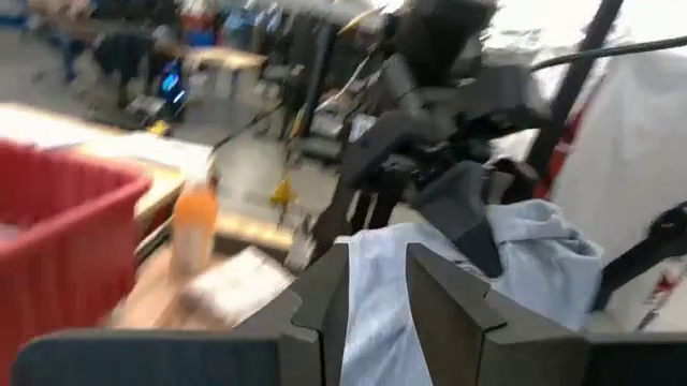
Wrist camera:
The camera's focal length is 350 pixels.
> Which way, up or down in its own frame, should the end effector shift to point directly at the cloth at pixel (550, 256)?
The gripper should go down.
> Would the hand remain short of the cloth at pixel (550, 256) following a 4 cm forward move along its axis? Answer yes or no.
Yes
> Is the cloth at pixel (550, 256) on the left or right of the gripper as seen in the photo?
Right, no doubt.
